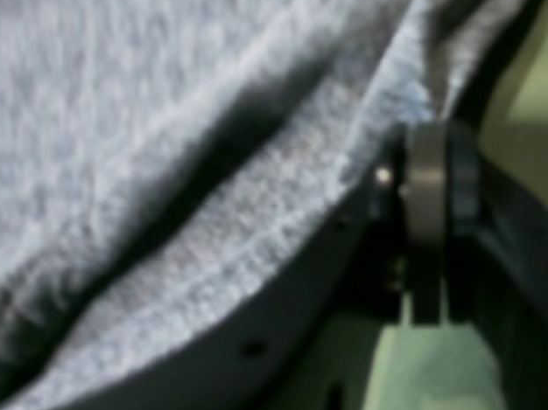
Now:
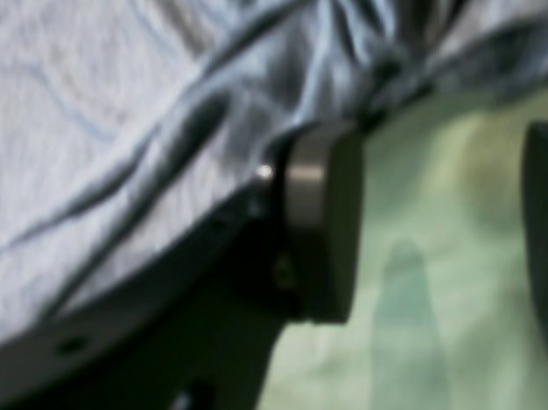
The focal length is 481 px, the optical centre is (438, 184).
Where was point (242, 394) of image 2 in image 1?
on the gripper
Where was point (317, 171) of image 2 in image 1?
moved
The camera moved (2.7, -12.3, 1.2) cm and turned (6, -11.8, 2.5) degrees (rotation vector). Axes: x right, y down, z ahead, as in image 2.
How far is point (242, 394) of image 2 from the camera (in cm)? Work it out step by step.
In image 1: it moves with the camera, so can't triangulate
Estimated depth: about 7.9 cm
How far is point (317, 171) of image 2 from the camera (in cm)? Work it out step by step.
In image 1: it moved, so can't triangulate
Estimated depth: about 8.3 cm
